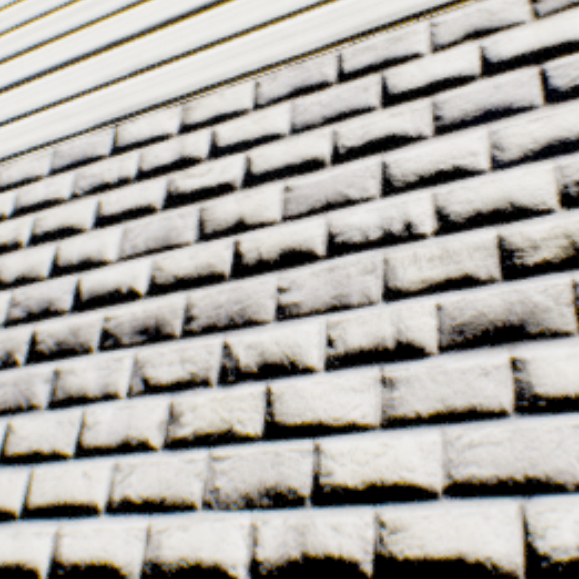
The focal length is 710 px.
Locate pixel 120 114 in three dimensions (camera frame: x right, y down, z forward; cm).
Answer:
(-51, -54, 217)

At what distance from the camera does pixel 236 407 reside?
5.10ft

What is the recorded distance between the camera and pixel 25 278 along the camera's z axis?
213cm

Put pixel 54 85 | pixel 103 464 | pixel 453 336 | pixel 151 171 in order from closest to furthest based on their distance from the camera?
pixel 453 336
pixel 103 464
pixel 151 171
pixel 54 85

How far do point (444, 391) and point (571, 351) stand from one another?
234mm

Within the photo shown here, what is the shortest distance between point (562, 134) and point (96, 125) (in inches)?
57.7

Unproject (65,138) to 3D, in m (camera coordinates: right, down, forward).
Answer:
(-0.70, -0.49, 2.29)

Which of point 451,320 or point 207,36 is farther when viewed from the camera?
point 207,36

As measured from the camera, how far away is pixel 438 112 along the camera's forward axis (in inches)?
59.0

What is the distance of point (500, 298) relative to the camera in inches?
50.7

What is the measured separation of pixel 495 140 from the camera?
4.57 ft

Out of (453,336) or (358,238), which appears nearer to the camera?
(453,336)

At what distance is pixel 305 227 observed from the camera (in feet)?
5.27

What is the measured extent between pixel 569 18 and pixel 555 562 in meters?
1.02

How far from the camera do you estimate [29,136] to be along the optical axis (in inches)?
95.0

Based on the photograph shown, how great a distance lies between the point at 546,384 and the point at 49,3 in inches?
94.9

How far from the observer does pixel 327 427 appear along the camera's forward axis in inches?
55.7

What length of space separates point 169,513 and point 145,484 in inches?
3.7

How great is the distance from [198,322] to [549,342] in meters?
0.80

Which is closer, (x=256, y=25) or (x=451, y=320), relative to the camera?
(x=451, y=320)

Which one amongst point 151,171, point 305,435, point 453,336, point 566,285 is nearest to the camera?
point 566,285

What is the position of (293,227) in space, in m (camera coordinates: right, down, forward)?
(0.01, -0.15, 1.62)

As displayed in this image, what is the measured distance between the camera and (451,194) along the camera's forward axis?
141cm
